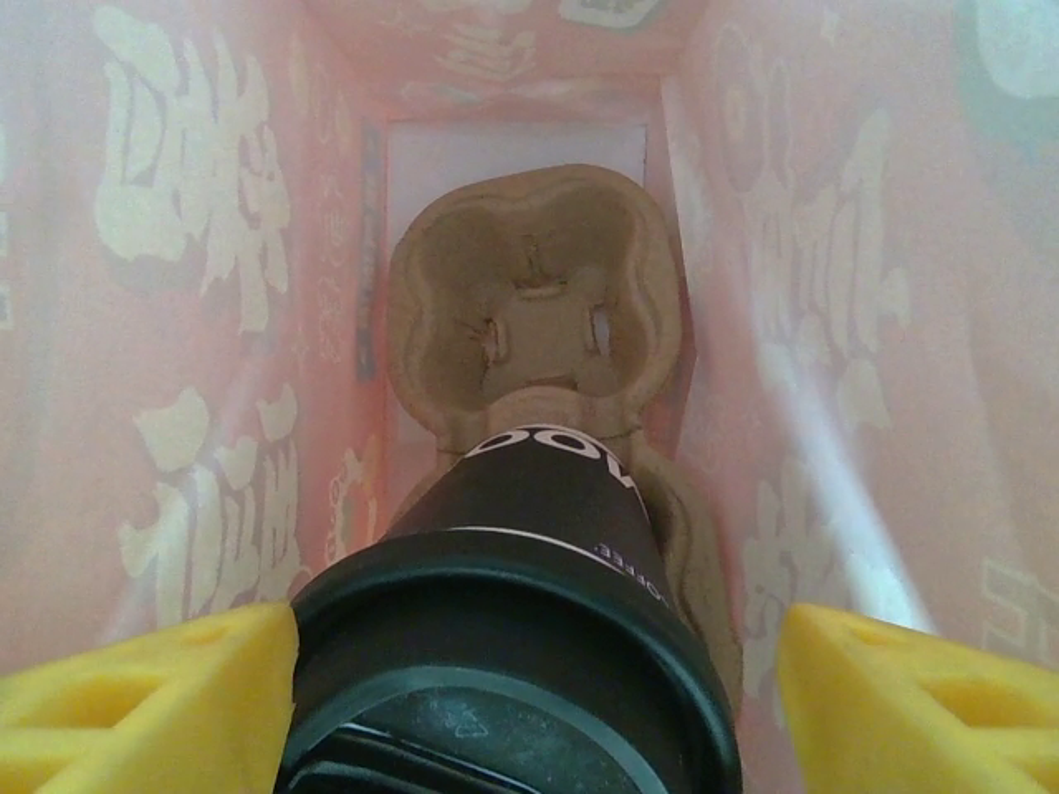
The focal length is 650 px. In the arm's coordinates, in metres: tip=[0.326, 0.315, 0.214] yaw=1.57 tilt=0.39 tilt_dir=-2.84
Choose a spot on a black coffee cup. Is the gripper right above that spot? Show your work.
Black coffee cup: pixel (498, 649)
Spot straight below the gripper: (538, 634)
Error right in the image ≈ -0.004 m
Error up in the image ≈ 0.004 m
Image right, in the arm's axes = (cos(yaw), sin(yaw)) = (cos(1.57), sin(1.57)) = (0.001, 1.000)
Image up, in the arm's axes = (-sin(yaw), cos(yaw)) = (-1.000, 0.001)
Move = error right × image right + error up × image up = -0.004 × (0.001, 1.000) + 0.004 × (-1.000, 0.001) = (-0.004, -0.004) m
Goal = tip + move = (0.326, 0.315) + (-0.004, -0.004) = (0.322, 0.311) m
Length of the move = √((-0.004)² + (-0.004)²) = 0.006 m
Lined up (within 0.02 m)? 0.006 < 0.02, so yes
